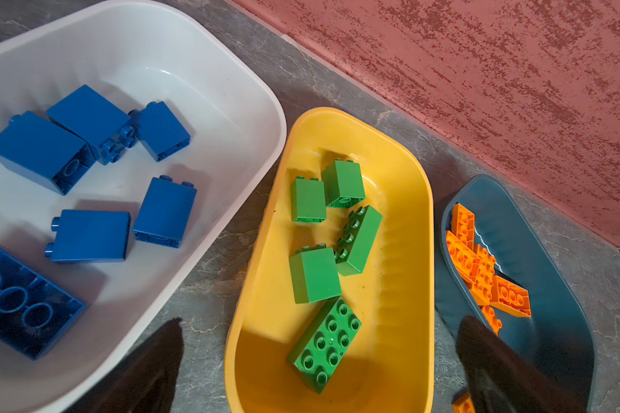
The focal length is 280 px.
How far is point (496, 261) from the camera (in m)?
0.40
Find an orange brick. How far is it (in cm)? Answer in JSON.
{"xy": [508, 295], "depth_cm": 35.5}
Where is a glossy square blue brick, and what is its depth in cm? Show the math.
Pixel: (91, 239)
Edge pixels: (86, 261), (88, 210)
Span in pixels = √((88 - 86)² + (261 - 210)²) = 51 px
Actual span ≈ 3.3 cm
Depth = focal length × actual span / span in pixels = 280 × 3.3 / 51 = 18.1 cm
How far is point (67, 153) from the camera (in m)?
0.19
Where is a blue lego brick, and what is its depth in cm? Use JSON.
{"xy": [36, 148], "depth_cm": 18.0}
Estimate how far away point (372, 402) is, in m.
0.24
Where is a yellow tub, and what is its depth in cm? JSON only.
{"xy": [379, 388], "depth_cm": 24.3}
